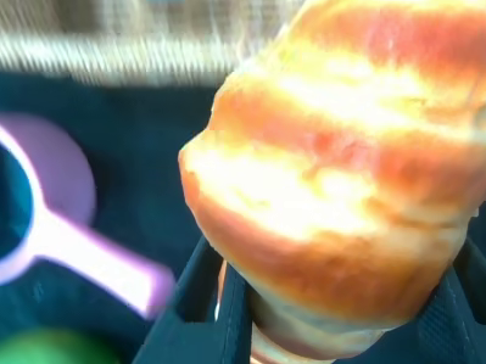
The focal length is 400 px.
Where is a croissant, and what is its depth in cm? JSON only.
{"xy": [344, 163], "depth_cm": 6.8}
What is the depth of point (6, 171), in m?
0.247
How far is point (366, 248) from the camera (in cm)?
6.9
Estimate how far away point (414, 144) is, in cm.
6.6
